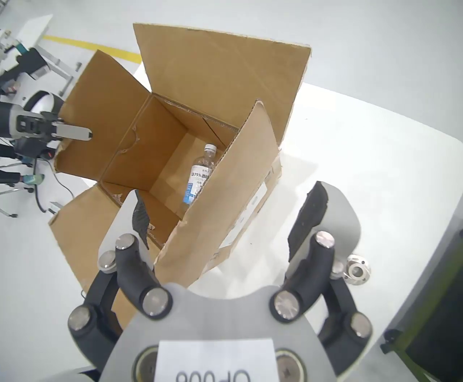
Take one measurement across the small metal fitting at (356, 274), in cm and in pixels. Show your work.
Real span: about 5.5 cm
Edges: (354, 285), (361, 256)
Span in pixels = sqrt((361 - 354)^2 + (285 - 256)^2) = 30 px
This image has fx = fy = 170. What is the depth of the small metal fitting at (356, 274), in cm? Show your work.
Distance from the camera = focal length * real span / span in pixels = 170 * 5.5 / 30 = 31.2 cm
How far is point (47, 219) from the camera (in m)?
1.594
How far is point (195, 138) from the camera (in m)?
0.497
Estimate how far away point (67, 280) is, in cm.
135.3
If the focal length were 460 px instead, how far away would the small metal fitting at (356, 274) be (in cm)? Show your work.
Distance from the camera = focal length * real span / span in pixels = 460 * 5.5 / 30 = 84.3 cm
